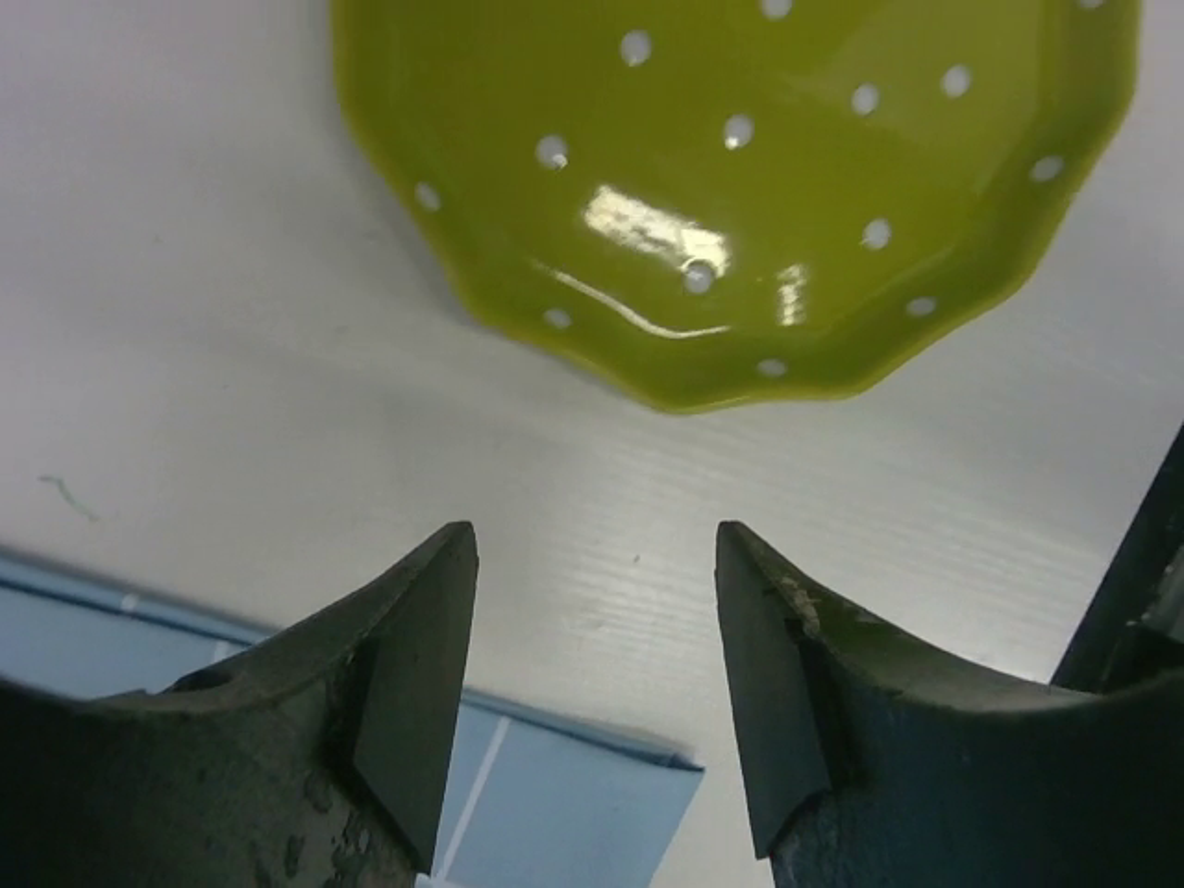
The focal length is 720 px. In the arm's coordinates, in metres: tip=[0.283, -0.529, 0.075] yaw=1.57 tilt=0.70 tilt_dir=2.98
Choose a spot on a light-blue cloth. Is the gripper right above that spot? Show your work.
Light-blue cloth: pixel (557, 803)
Spot straight below the gripper: (568, 475)
Gap right in the image: about -0.005 m
Gap up in the image: about -0.106 m
Image right, in the arm's axes = (cos(yaw), sin(yaw)) = (cos(1.57), sin(1.57)) = (0.001, 1.000)
Image up, in the arm's axes = (-sin(yaw), cos(yaw)) = (-1.000, 0.001)
Move = gap right * image right + gap up * image up = -0.005 * (0.001, 1.000) + (-0.106) * (-1.000, 0.001) = (0.106, -0.005) m
Goal = tip + move = (0.283, -0.529) + (0.106, -0.005) = (0.389, -0.534) m
Distance to move = sqrt(0.106^2 + (-0.005)^2) = 0.106 m
Lined up (within 0.02 m)? 0.106 >= 0.02, so no
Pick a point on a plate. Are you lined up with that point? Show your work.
Plate: pixel (716, 202)
Spot straight below the gripper: (568, 475)
Gap right in the image: about 0.038 m
Gap up in the image: about 0.072 m
Image right, in the arm's axes = (cos(yaw), sin(yaw)) = (cos(1.57), sin(1.57)) = (0.001, 1.000)
Image up, in the arm's axes = (-sin(yaw), cos(yaw)) = (-1.000, 0.001)
Move = gap right * image right + gap up * image up = 0.038 * (0.001, 1.000) + 0.072 * (-1.000, 0.001) = (-0.072, 0.038) m
Goal = tip + move = (0.283, -0.529) + (-0.072, 0.038) = (0.211, -0.491) m
Distance to move = sqrt((-0.072)^2 + 0.038^2) = 0.081 m
Lined up (within 0.02 m)? 0.081 >= 0.02, so no
